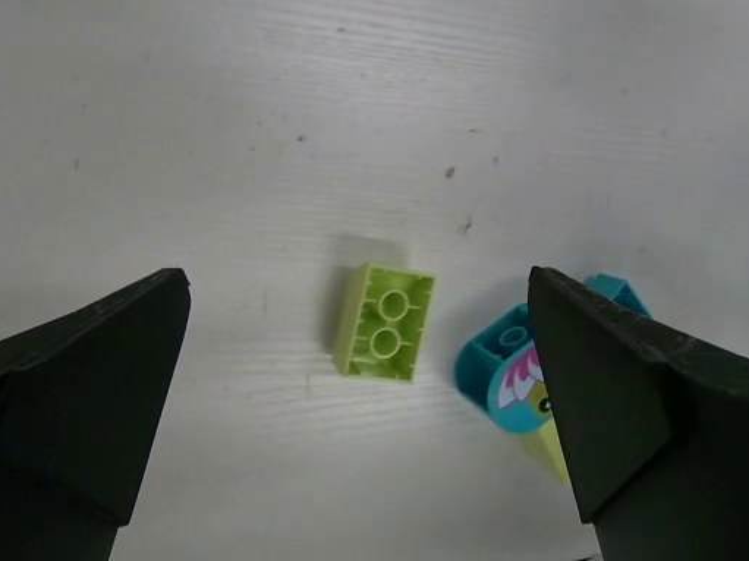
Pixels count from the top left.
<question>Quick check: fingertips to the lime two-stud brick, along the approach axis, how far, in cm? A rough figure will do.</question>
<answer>3</answer>
